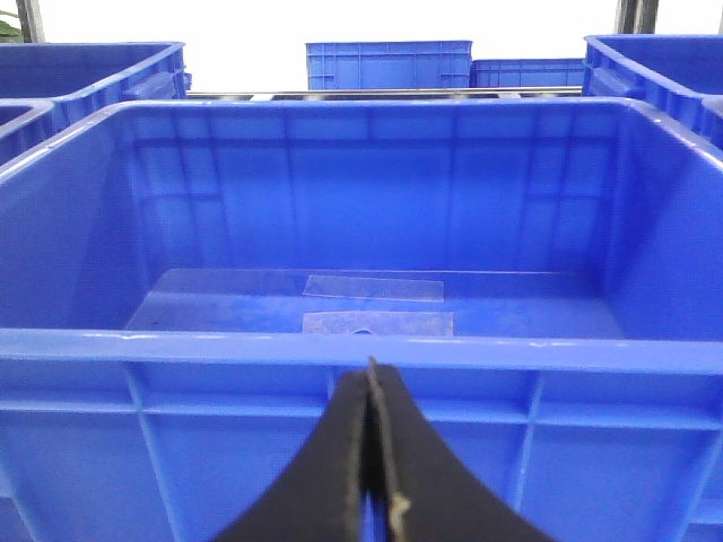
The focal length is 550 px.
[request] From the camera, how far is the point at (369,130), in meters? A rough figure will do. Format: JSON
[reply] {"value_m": 0.46}
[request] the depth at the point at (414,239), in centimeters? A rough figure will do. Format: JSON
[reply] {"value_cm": 51}
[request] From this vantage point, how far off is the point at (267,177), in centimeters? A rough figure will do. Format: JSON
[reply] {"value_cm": 49}
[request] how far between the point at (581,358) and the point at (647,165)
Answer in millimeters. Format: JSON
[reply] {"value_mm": 289}
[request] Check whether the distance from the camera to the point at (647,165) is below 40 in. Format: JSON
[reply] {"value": true}
